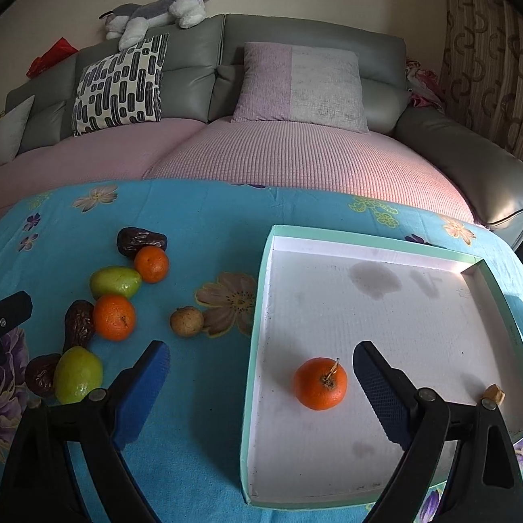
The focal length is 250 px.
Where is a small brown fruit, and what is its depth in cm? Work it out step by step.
Position in the image: (185, 321)
Opposite edges: (186, 306), (186, 337)
Size in the image = 337 - 306 = 31 px
True size: about 2.4 cm
Depth = focal length * true size / size in the image = 250 * 2.4 / 31 = 19.4 cm
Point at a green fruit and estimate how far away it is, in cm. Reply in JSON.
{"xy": [123, 281], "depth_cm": 19.8}
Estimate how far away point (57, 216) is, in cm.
29.5
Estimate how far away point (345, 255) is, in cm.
25.5
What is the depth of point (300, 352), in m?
0.185
